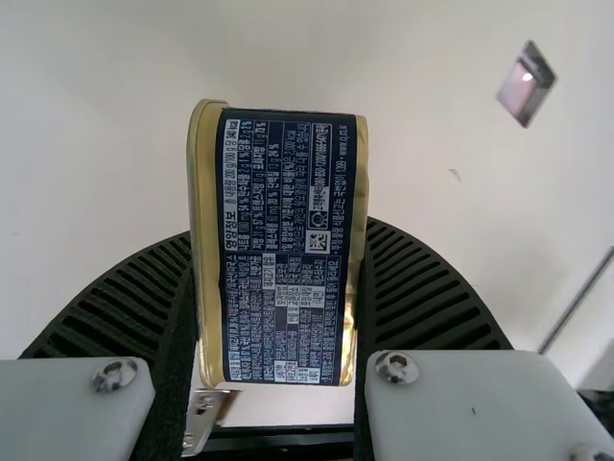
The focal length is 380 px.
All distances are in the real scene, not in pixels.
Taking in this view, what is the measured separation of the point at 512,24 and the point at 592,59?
12.1cm

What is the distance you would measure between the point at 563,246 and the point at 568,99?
0.677ft

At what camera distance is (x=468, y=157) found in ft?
1.04

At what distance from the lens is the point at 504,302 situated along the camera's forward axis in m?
0.46

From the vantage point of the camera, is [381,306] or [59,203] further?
[59,203]

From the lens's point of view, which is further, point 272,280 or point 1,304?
point 1,304

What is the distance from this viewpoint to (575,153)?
1.275ft

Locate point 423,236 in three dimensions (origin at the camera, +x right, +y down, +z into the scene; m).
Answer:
(0.104, 0.011, 0.333)

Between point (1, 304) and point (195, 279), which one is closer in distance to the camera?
point (195, 279)

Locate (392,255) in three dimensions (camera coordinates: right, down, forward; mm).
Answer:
(25, 9, 110)

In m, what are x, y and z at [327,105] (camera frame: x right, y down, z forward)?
(0.013, -0.076, 0.237)

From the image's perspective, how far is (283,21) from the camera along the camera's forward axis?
0.20 m

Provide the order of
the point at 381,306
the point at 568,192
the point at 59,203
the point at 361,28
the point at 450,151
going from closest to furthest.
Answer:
the point at 381,306 < the point at 59,203 < the point at 361,28 < the point at 450,151 < the point at 568,192

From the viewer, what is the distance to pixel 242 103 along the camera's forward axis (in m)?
0.21

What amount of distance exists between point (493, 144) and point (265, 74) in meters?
0.22

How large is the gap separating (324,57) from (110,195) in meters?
0.14

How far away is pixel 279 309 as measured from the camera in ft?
0.36

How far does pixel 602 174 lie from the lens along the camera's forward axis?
0.43 metres

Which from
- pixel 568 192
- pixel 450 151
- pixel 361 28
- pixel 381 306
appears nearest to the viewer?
pixel 381 306

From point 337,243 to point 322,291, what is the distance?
0.01 metres

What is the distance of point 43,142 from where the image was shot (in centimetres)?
17.6

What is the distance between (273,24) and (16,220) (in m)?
0.17

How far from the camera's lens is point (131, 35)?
17.5 centimetres
